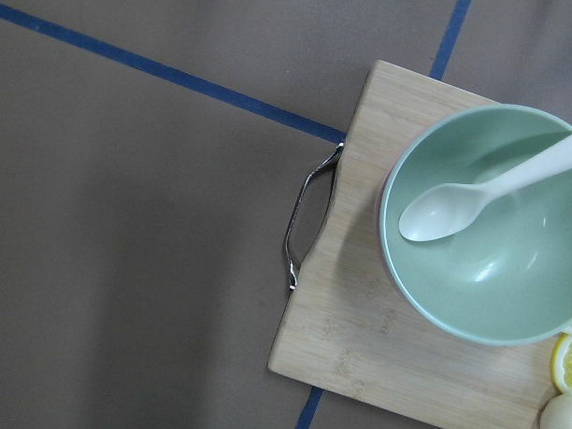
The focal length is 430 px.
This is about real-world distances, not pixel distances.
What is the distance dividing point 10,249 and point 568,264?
37.9cm

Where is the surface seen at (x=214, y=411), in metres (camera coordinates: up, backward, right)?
(-0.148, -0.325, -0.054)

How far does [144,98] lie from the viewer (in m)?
0.32

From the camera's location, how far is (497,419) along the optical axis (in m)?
0.32

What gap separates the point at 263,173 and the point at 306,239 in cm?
5.9

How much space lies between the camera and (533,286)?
0.893ft

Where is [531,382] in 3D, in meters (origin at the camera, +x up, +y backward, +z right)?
(-0.126, -0.324, 0.184)

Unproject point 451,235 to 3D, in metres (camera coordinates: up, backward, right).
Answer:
(-0.014, -0.297, 0.114)

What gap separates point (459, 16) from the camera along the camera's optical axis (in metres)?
0.32

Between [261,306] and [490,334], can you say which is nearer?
[490,334]

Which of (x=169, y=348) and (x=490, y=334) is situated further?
(x=169, y=348)

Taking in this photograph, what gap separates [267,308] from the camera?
0.32m

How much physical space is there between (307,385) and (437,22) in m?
0.29

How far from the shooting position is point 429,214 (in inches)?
11.14

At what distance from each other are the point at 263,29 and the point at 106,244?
0.642ft

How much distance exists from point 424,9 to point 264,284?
0.24m

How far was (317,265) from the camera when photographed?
1.029 feet

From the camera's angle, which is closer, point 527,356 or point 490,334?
point 490,334

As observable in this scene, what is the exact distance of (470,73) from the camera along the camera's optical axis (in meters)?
0.32

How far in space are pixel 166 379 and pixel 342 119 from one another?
0.23 metres

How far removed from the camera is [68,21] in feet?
1.02
